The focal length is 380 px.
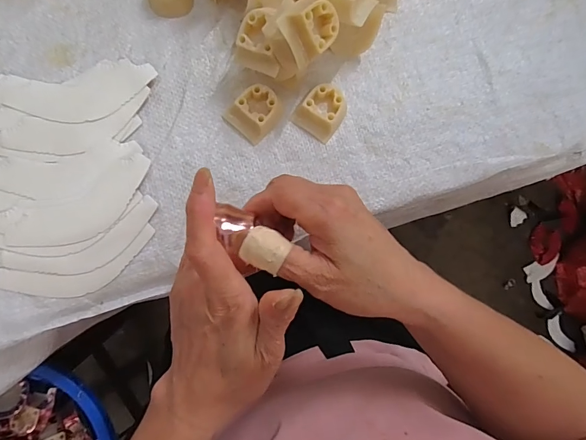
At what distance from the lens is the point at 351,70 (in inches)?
13.31

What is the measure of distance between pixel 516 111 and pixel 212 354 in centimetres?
33.2

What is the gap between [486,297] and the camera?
1.109 metres

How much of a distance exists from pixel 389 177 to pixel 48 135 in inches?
11.04

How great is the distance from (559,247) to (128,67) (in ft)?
4.042

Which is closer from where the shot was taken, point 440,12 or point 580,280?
point 440,12

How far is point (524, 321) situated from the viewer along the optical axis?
112.1 centimetres

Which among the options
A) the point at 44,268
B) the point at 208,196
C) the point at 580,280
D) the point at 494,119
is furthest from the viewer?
the point at 580,280

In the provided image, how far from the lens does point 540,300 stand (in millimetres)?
1122

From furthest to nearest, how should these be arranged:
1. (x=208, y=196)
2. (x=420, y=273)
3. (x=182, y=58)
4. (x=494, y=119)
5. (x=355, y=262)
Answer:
(x=494, y=119) → (x=182, y=58) → (x=420, y=273) → (x=355, y=262) → (x=208, y=196)

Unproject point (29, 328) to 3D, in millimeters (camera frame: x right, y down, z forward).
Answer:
(-198, 82, 271)

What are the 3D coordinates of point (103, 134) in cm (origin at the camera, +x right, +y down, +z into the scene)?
(-15.3, -6.8, 29.4)

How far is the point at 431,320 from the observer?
226 mm

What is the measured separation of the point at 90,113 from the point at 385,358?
0.335 m

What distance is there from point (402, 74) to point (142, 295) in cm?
29.6

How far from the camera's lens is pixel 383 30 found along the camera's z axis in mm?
346

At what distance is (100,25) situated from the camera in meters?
0.310

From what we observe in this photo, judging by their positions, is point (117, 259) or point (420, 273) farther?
point (117, 259)

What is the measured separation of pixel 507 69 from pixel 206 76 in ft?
0.887

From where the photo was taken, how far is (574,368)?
10.65 inches

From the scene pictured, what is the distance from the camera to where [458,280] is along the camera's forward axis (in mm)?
1108

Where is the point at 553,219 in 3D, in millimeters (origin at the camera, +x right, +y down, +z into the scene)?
(746, -3, 1129)
